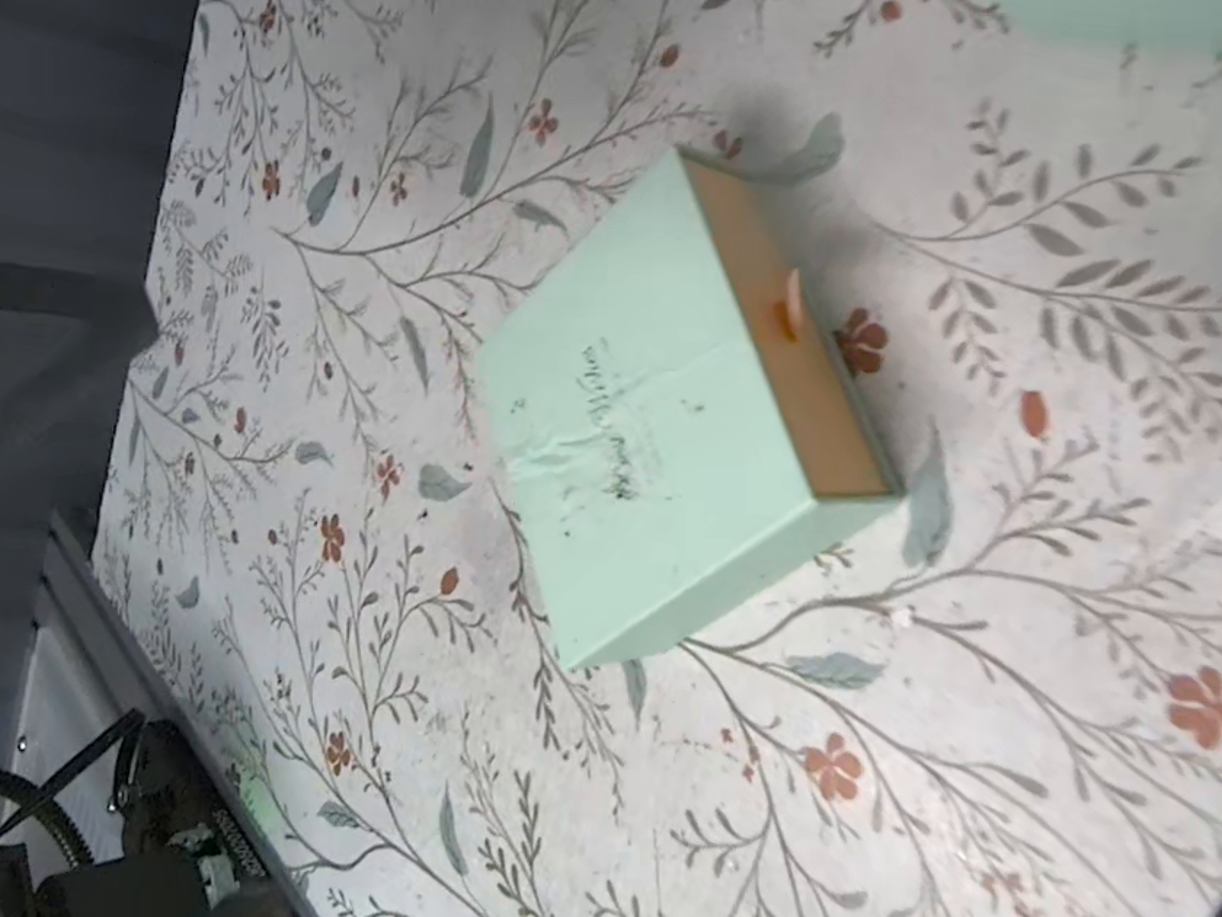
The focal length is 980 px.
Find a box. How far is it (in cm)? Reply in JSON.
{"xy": [691, 456], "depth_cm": 22.2}
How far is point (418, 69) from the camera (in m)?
0.373
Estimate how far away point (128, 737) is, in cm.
49.3
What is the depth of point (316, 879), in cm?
38.4
